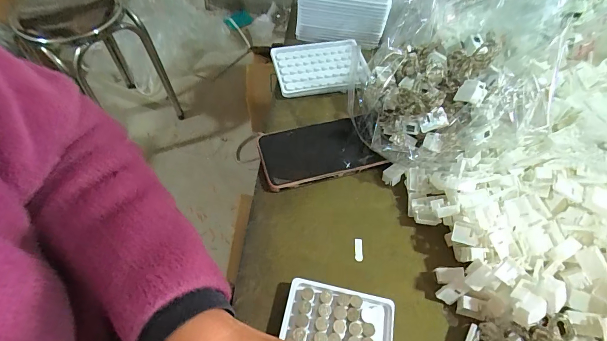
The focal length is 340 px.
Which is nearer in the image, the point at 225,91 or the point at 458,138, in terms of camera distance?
the point at 458,138

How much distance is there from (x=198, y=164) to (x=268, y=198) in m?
1.001

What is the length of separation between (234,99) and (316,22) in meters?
0.900

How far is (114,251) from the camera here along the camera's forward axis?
21.8 centimetres

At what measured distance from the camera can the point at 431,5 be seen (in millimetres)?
470

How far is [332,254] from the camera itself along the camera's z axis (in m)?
0.341

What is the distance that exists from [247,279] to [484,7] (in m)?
0.487

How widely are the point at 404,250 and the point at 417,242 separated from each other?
0.019 metres

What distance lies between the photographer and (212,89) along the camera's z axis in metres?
1.440

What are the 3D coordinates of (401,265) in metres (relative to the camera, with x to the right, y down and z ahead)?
(0.100, 0.096, 0.342)

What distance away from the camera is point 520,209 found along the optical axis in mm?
320

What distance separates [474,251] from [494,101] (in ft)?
0.526

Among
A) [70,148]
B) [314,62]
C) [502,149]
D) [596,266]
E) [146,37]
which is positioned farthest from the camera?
[146,37]

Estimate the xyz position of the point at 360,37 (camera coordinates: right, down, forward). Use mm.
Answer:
(85, -201, 506)

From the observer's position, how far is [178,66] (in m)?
1.443

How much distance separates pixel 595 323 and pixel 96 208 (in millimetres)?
411

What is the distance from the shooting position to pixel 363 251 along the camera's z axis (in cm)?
34.8

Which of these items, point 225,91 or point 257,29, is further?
point 257,29

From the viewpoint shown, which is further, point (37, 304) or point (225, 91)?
point (225, 91)

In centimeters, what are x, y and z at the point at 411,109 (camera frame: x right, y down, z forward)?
(11.6, -6.5, 36.2)

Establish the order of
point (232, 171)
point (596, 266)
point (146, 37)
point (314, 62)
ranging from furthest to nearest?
point (232, 171) → point (146, 37) → point (314, 62) → point (596, 266)

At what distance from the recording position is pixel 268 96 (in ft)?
3.937

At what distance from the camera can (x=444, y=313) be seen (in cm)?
31.9
